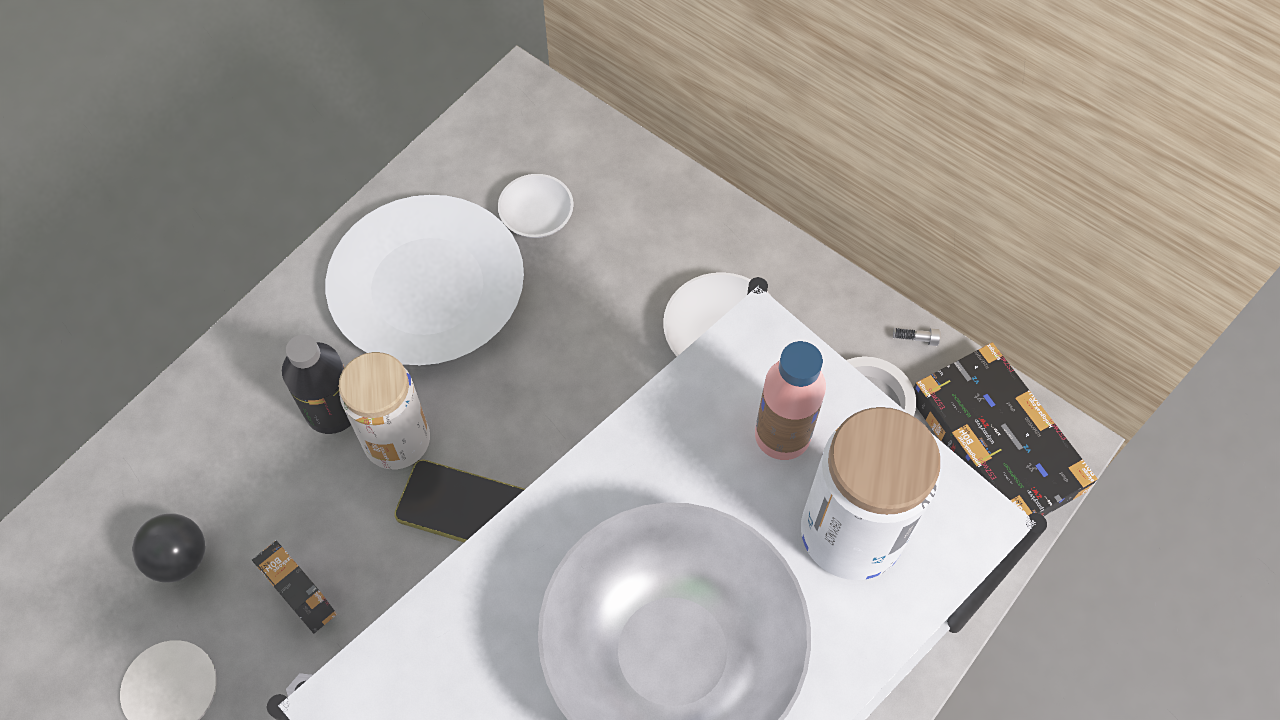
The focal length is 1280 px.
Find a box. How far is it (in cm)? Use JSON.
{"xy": [294, 586], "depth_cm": 118.1}
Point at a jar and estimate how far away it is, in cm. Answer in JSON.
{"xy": [870, 492], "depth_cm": 83.8}
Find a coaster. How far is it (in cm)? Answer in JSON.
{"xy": [169, 683], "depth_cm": 121.6}
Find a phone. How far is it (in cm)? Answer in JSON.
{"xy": [451, 500], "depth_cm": 129.6}
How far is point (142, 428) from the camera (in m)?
1.340
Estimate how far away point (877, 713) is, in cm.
120.9
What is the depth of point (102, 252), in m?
2.452
